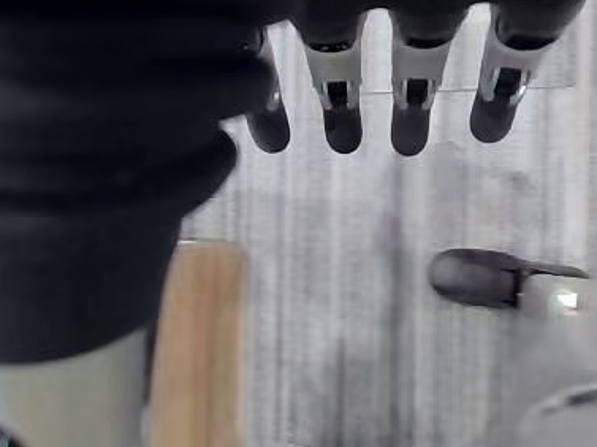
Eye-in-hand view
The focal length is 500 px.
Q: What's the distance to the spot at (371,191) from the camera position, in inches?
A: around 24.1 in
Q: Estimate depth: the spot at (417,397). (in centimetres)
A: around 61.4 cm
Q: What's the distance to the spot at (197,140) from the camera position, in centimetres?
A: around 6.3 cm
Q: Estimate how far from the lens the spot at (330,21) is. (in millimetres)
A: around 111 mm
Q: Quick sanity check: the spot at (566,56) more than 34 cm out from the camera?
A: yes
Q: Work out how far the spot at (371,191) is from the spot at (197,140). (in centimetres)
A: around 56.0 cm
